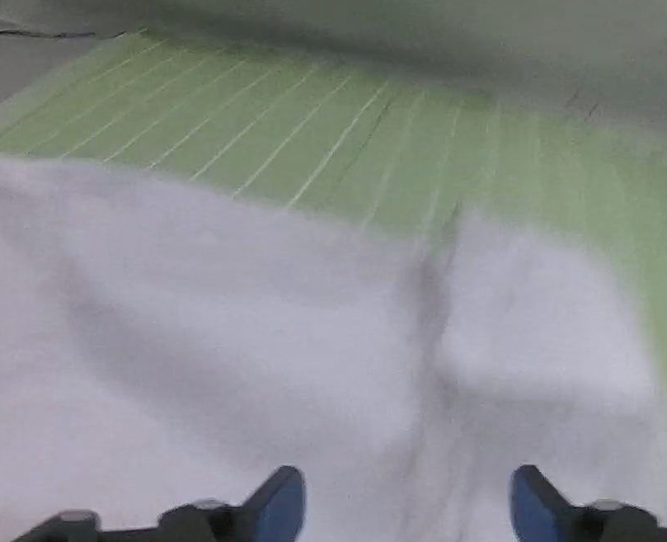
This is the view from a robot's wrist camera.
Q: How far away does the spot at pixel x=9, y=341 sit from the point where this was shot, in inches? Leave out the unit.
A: 9.5
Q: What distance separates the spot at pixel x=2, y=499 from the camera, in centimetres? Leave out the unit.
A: 20.4
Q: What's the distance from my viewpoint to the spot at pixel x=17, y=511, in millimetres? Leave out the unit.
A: 202
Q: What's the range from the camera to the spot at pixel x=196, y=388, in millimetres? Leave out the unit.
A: 247
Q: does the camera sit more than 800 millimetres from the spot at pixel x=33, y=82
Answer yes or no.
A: no
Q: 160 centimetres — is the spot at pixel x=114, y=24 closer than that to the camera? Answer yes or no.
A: yes
